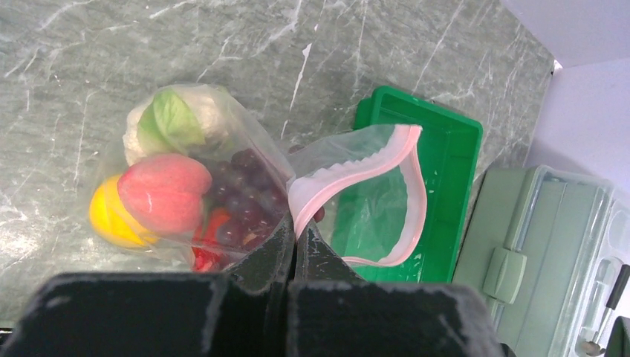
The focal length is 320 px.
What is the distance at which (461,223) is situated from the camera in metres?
0.569

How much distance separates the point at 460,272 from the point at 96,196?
64.1cm

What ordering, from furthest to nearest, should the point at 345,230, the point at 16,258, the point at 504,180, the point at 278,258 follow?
the point at 504,180 > the point at 345,230 > the point at 16,258 > the point at 278,258

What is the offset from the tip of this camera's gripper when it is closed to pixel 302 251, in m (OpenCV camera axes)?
(0.003, 0.004, -0.053)

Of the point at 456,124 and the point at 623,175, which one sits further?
the point at 623,175

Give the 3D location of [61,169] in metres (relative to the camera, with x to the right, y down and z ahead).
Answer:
(-0.269, -0.012, 0.337)

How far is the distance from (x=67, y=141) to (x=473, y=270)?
683mm

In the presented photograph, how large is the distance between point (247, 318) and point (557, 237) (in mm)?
652

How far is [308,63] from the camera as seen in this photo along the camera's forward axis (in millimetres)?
456

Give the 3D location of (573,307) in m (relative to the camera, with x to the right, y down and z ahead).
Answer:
(0.409, 0.200, 0.501)

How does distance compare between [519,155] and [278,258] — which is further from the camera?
[519,155]

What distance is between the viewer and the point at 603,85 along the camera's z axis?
2.329ft

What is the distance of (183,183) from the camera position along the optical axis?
0.264m

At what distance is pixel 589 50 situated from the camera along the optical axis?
0.705 m

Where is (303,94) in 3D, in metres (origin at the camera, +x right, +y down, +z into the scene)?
(-0.015, -0.122, 0.458)

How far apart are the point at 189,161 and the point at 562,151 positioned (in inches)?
32.79

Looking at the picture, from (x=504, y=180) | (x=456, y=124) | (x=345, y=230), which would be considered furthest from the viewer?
(x=504, y=180)

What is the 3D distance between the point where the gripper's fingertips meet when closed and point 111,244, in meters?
0.323

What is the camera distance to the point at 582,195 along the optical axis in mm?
526

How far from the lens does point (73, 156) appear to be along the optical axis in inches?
13.42

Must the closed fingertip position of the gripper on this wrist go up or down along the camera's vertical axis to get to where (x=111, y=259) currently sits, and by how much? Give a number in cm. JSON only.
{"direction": "down", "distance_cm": 7.5}

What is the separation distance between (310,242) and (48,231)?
0.370m

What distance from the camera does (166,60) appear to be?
370 millimetres

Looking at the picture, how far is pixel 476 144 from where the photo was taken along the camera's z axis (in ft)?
1.840

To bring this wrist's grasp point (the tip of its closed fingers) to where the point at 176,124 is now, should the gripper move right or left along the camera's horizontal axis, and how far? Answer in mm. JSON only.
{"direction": "left", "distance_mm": 116}

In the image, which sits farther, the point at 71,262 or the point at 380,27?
the point at 380,27

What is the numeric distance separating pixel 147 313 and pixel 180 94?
0.291 m
